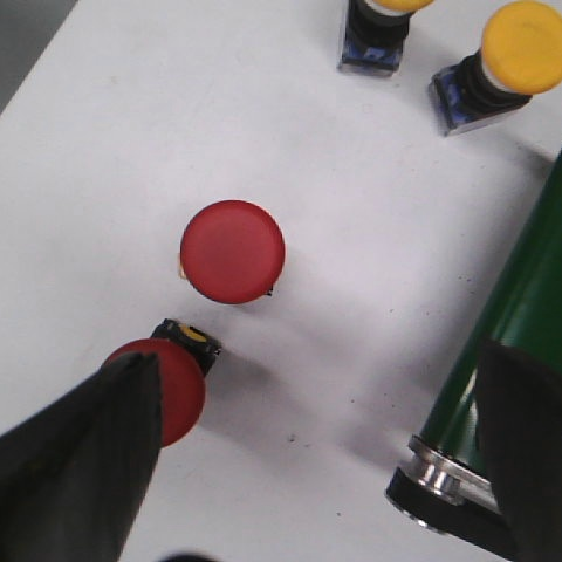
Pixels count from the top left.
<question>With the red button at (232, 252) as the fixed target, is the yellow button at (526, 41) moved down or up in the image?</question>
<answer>Down</answer>
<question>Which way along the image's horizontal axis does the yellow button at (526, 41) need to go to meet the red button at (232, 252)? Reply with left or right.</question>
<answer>Left</answer>
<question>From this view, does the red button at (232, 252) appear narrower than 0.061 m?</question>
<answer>Yes</answer>
